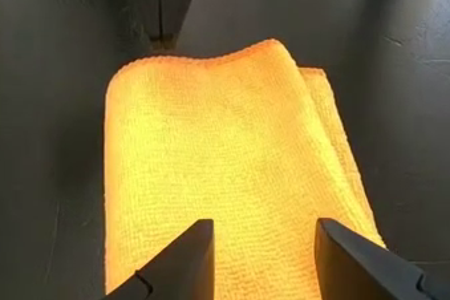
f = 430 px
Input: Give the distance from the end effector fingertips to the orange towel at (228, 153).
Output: That's about 6.0 cm.
